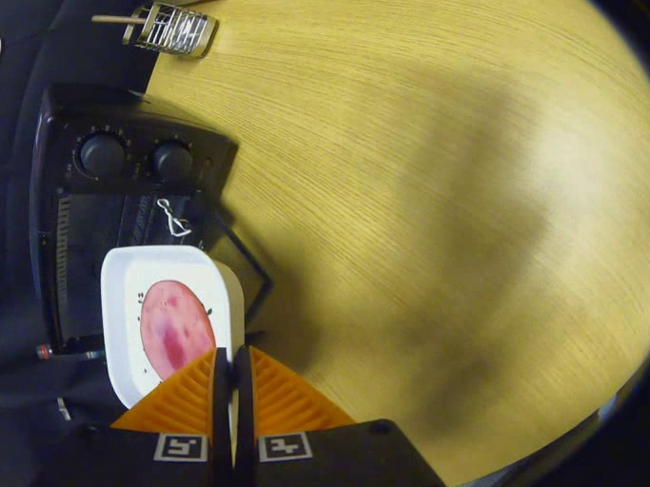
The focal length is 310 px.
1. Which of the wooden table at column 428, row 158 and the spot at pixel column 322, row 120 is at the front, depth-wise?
The wooden table at column 428, row 158.
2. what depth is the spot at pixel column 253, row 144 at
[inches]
11.7 inches.
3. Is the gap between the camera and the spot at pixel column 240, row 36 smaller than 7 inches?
No.
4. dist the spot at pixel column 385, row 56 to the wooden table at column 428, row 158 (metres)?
0.111 metres.
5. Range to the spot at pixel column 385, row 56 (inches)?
8.6 inches.
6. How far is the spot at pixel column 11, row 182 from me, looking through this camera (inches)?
15.1 inches.
